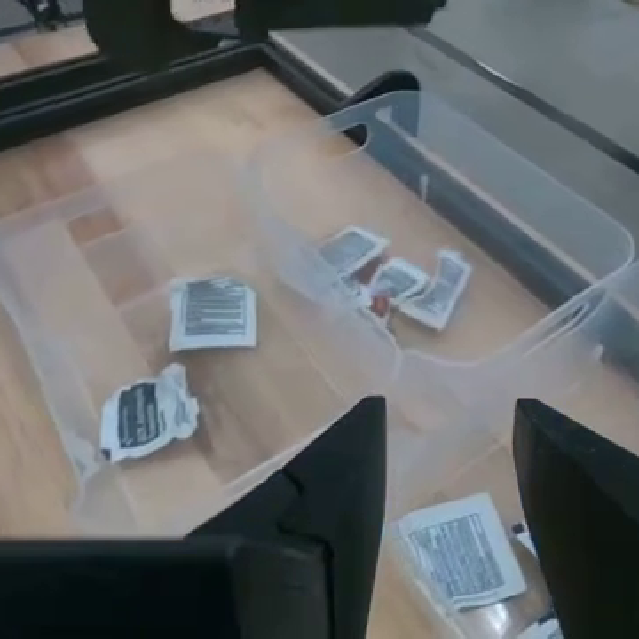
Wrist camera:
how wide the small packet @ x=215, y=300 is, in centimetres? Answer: Roughly 4.8 cm.
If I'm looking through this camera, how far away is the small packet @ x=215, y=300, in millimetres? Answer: About 354 mm from the camera.
